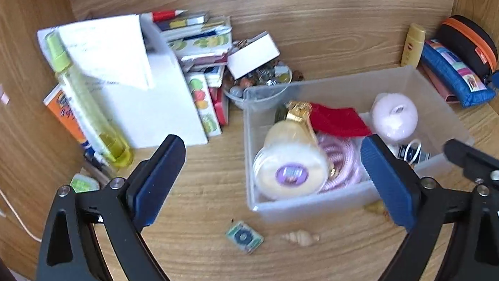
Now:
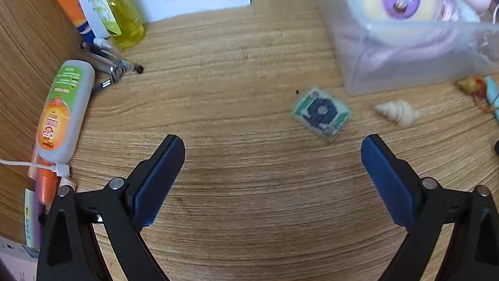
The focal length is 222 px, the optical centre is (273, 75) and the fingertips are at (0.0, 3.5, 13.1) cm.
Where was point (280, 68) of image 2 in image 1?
[223, 203]
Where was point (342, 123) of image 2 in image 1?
[255, 245]
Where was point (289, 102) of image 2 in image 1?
[226, 227]
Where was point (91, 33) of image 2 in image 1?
[91, 149]
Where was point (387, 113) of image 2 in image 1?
[289, 239]
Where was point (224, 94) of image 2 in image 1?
[187, 218]
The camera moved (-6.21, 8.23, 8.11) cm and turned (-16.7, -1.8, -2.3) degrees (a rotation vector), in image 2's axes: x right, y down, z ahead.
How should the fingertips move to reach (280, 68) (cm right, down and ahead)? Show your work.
Match in image 1: (223, 203)
Lens distortion: too large to triangulate
Estimated depth: about 18.0 cm
Right of the camera = (x - centre x) * depth / focal length = (280 - 273) * 18.0 / 222 = 0.6 cm
Down from the camera = (y - centre y) * depth / focal length = (68 - 75) * 18.0 / 222 = -0.6 cm
Offset = (right, down, depth) - fingertips = (0.6, -0.6, 18.0) - (0.0, 3.5, 13.1) = (0.6, -4.1, 4.9) cm
Between the fingers? no
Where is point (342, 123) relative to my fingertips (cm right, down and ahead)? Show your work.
Match in image 1: (255, 245)
Lens distortion: too large to triangulate
Estimated depth: about 13.6 cm
Right of the camera: about 4.5 cm
Down from the camera: about 3.1 cm
Offset = (right, down, depth) - fingertips = (4.5, 3.1, 13.6) - (0.0, 3.5, 13.1) = (4.5, -0.4, 0.5) cm
Between the fingers? maybe
